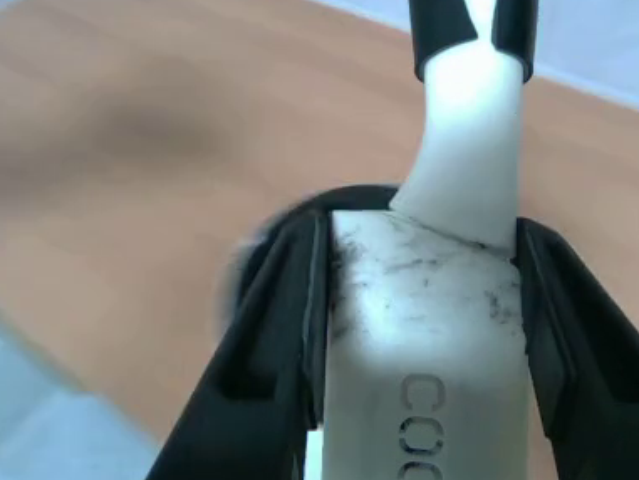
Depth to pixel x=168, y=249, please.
0.582 m.
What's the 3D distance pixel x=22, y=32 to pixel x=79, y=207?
0.437 m.
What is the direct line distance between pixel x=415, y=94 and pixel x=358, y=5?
0.236 m.
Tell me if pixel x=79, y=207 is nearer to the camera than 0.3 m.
No.
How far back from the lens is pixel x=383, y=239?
0.120 m.
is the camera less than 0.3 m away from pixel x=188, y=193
No.
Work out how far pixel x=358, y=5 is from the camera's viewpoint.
0.845 m.
